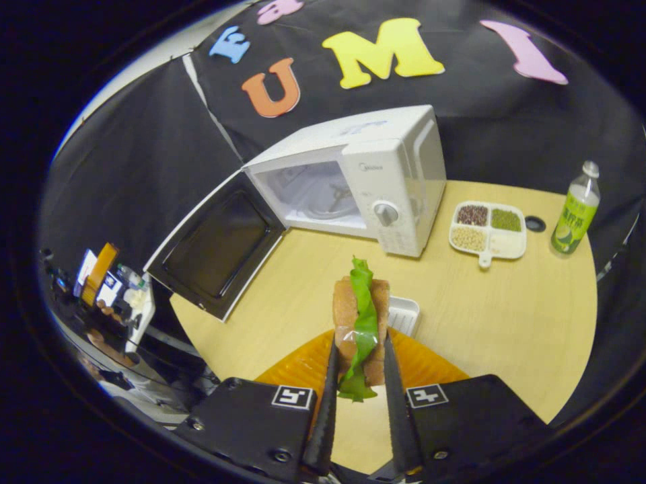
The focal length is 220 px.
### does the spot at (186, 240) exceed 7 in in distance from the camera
yes

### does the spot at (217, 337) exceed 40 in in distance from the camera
no

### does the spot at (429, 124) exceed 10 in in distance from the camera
yes

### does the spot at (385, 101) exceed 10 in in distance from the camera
yes

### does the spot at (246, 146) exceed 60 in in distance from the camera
no

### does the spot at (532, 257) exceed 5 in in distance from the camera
yes

